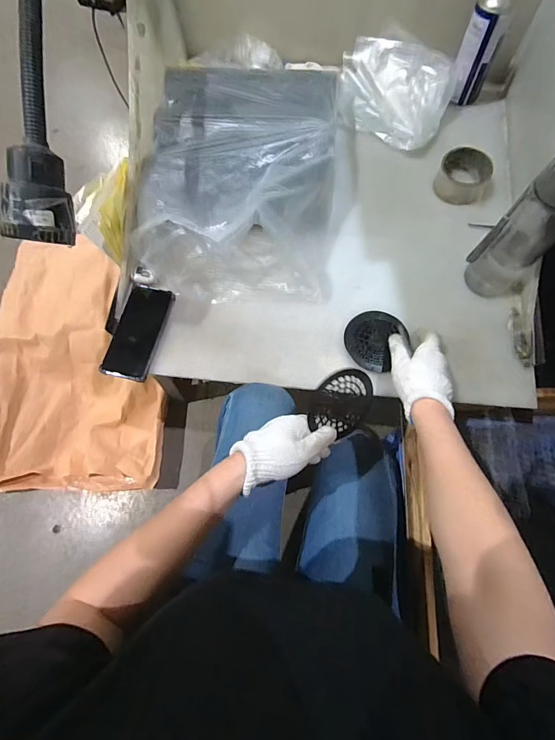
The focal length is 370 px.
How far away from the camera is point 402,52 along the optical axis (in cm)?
70.8

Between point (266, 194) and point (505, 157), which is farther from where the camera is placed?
point (505, 157)

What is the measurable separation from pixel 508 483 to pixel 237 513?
0.522m

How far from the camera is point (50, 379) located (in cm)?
95.4

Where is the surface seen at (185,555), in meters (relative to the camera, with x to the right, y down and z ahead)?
(-0.097, 0.196, 0.396)

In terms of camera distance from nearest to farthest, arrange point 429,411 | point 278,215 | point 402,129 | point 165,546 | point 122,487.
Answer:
point 165,546 < point 429,411 < point 278,215 < point 402,129 < point 122,487

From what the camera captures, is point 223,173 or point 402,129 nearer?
point 223,173

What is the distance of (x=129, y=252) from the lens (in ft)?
2.025

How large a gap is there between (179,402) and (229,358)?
43.3 centimetres

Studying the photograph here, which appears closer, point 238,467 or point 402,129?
point 238,467

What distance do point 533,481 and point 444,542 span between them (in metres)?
0.503

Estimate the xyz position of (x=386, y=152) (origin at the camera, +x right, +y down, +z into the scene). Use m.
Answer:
(0.215, -0.428, 0.739)

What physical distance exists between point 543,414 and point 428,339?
346 mm

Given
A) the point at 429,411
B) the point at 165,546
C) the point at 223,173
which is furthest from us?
the point at 223,173

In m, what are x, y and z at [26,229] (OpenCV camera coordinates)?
(-0.269, -0.151, 0.402)

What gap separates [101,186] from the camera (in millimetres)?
579

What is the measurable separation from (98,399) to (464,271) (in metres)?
0.896

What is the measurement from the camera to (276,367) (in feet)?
1.982

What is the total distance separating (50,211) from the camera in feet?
1.342

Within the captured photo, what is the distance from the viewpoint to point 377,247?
672 millimetres

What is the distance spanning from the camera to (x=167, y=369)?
0.595 meters

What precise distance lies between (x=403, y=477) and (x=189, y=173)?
64.0 cm

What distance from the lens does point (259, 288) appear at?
63.4 cm
